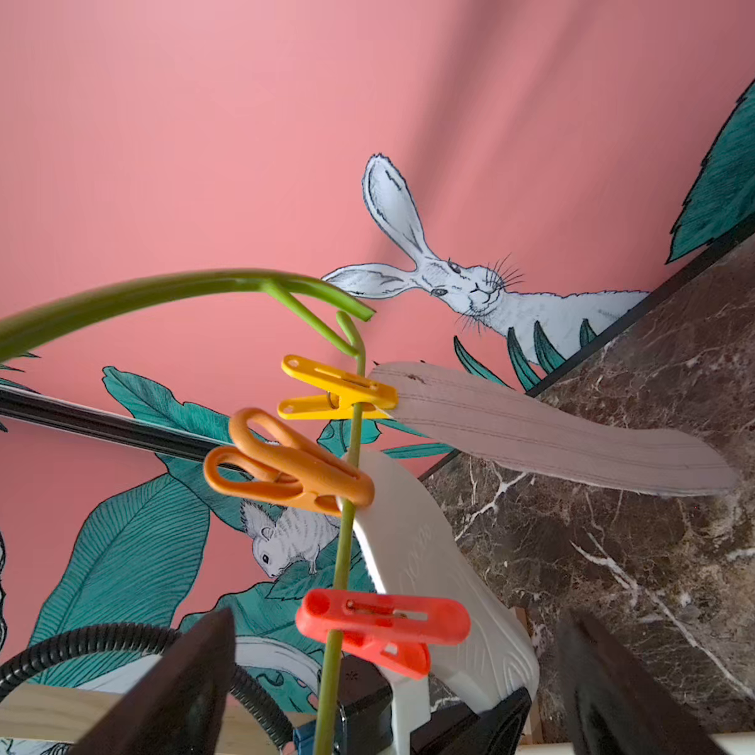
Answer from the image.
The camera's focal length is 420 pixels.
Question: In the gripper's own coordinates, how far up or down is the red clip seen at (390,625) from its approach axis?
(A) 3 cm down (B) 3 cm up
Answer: (A)

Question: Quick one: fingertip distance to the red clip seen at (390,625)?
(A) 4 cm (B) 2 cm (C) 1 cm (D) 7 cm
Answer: (A)

